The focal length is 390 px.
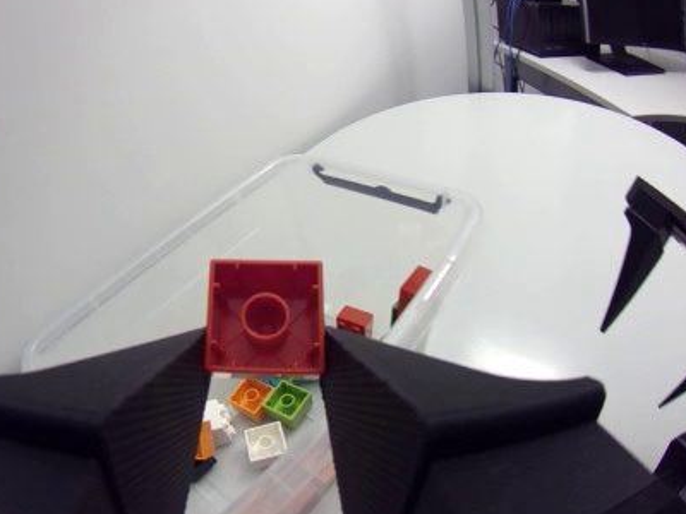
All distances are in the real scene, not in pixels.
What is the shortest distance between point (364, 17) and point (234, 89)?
425 millimetres

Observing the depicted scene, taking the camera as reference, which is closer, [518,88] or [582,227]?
[582,227]

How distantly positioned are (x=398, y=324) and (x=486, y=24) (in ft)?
2.950

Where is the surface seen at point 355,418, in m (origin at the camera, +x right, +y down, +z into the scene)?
(0.004, 0.032, 0.073)

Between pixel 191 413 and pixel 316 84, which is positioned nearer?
pixel 191 413

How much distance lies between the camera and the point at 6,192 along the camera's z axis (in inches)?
12.81

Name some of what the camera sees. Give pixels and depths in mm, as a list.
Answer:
- container (391, 196): 301 mm
- red brick (264, 316): 102 mm

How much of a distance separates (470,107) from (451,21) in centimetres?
61.3

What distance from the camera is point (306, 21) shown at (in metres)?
0.643

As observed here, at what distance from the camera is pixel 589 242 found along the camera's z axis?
0.452m

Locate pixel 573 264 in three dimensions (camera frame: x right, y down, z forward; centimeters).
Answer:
(29.4, 1.4, 43.0)

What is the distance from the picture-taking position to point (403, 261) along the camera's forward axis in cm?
33.0

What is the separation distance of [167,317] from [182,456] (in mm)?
224

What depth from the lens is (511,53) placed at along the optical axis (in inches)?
46.05

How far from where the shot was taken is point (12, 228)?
0.346 metres

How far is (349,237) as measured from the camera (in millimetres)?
350

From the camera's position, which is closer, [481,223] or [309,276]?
[309,276]

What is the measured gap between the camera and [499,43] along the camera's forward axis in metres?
1.214
